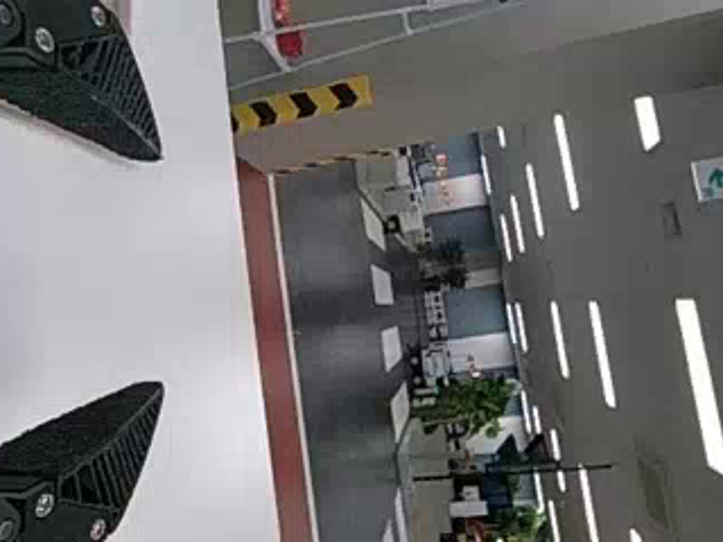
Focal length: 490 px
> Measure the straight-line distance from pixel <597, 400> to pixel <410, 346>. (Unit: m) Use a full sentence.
As the crow flies, pixel <597, 400> to pixel <410, 346> is 3.76 m.
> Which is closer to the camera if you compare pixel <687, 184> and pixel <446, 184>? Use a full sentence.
Depth-wise, of pixel <687, 184> and pixel <446, 184>, the nearer is pixel <687, 184>.
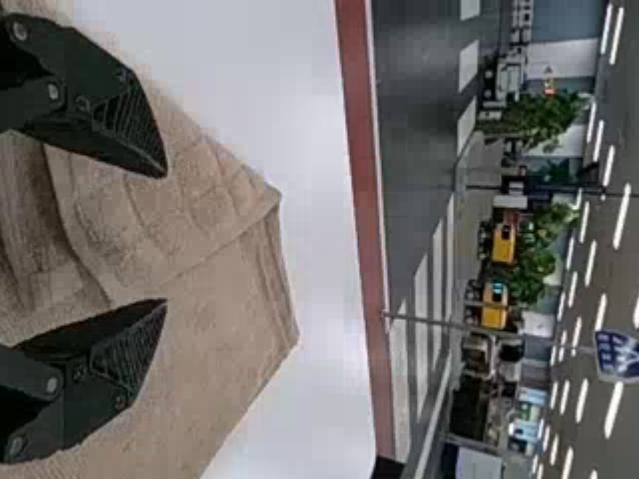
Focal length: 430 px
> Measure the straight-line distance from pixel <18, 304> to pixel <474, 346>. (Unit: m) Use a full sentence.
As the crow flies, pixel <18, 304> to pixel <474, 346> is 8.66 m.
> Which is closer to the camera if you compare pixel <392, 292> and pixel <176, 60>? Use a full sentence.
Depth-wise, of pixel <392, 292> and pixel <176, 60>, the nearer is pixel <176, 60>.
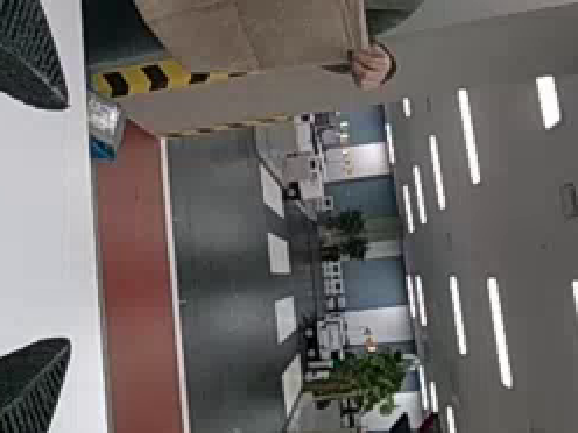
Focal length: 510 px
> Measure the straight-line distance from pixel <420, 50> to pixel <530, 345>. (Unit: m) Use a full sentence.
As the crow flies, pixel <420, 50> to pixel <530, 345> is 4.02 m.
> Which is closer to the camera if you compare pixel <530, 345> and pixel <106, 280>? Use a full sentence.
Depth-wise, of pixel <530, 345> and pixel <106, 280>, the nearer is pixel <106, 280>.
